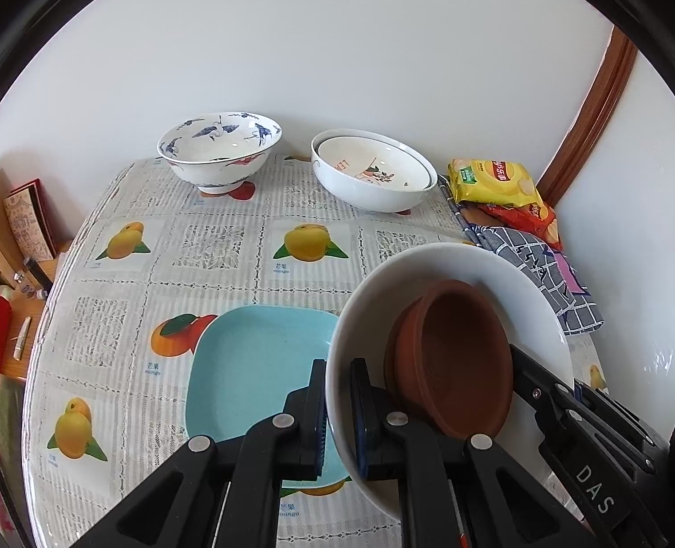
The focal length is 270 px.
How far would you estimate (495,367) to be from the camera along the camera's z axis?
0.369 feet

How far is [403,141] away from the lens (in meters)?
0.488

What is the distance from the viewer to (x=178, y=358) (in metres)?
0.216

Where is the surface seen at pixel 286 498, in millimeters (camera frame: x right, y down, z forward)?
(-42, 178, 161)

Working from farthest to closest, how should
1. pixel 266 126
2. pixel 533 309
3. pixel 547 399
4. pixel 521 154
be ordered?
pixel 521 154 > pixel 266 126 > pixel 533 309 > pixel 547 399

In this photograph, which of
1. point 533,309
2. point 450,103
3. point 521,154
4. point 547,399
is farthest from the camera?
point 521,154

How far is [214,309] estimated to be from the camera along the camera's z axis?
0.255 m

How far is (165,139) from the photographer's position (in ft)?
1.008

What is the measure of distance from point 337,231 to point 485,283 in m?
0.242

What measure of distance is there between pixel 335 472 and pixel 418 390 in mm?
133

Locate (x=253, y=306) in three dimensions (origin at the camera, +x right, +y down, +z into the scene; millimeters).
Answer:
(-71, 27, 222)

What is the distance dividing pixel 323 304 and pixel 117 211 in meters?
0.346

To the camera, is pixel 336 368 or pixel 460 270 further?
pixel 460 270

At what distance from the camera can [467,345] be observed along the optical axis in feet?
0.397

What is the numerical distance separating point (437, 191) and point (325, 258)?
31.1 centimetres

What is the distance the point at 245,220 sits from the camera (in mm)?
339

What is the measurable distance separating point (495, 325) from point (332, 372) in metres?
0.088

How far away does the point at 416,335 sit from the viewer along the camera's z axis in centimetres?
8.7

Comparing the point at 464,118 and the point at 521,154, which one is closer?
the point at 464,118

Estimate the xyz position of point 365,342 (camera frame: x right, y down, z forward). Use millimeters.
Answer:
(11, 28, 108)

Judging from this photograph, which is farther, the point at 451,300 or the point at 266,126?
the point at 266,126

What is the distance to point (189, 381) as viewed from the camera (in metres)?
0.172

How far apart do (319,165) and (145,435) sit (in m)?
0.367
